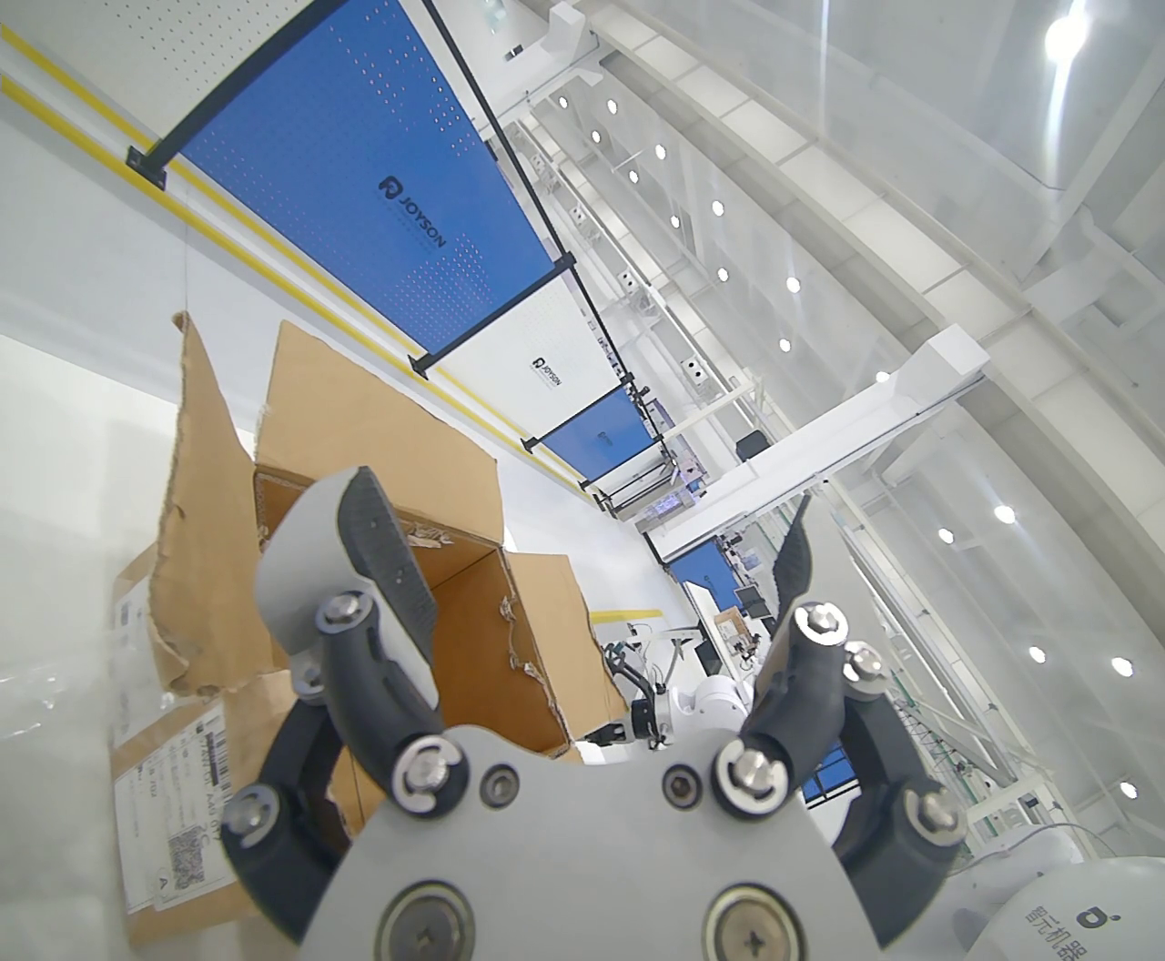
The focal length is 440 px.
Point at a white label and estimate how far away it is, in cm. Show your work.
Location: (167, 802)
Edge pixels: (167, 742), (183, 902)
Span in the image = sqrt((183 - 167)**2 + (902 - 742)**2) = 161 px
Physical span ~ 8.0 cm
Distance = focal length * physical span / span in the image = 440 * 8.0 / 161 = 21.9 cm
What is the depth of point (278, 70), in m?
1.359
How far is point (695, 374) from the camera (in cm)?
673.4
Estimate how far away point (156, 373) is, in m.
1.104
